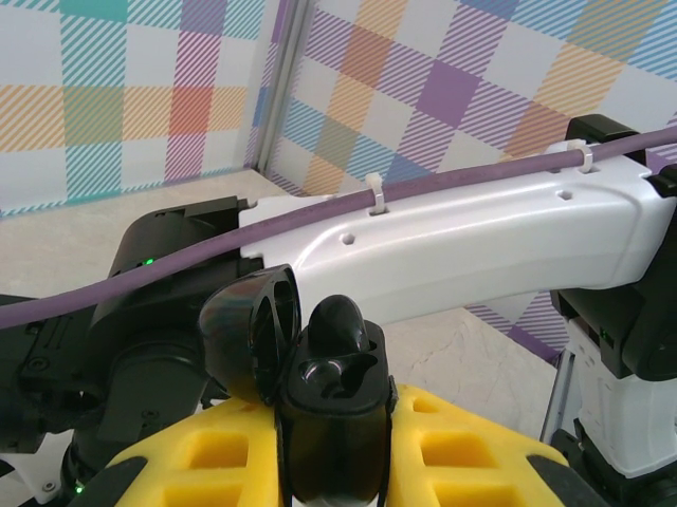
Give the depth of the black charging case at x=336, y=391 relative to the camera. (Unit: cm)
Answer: approximately 7.8 centimeters
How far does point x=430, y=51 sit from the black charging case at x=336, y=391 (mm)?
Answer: approximately 760 millimeters
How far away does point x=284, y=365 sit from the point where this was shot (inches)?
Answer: approximately 3.2 inches
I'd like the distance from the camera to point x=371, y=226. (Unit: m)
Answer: approximately 0.164 meters
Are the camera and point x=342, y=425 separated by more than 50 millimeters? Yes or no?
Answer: yes
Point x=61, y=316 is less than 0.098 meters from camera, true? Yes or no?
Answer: no
